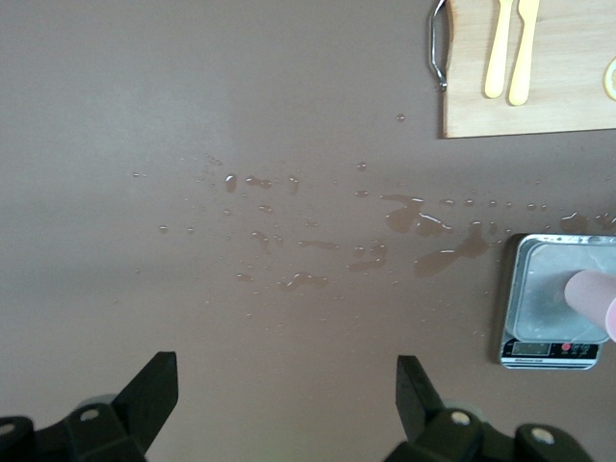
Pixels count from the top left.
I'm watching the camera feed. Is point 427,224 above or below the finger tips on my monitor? Above
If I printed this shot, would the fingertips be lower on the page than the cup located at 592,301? Yes
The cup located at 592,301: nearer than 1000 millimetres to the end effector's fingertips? Yes
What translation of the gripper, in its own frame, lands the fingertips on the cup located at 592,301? Right: 346 millimetres, down: 42 millimetres, forward: 276 millimetres
